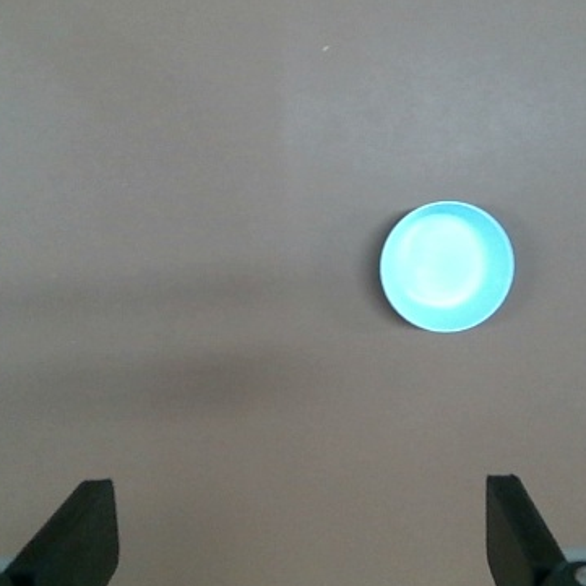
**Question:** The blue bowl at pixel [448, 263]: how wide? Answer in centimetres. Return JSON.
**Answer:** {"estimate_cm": 12.3}

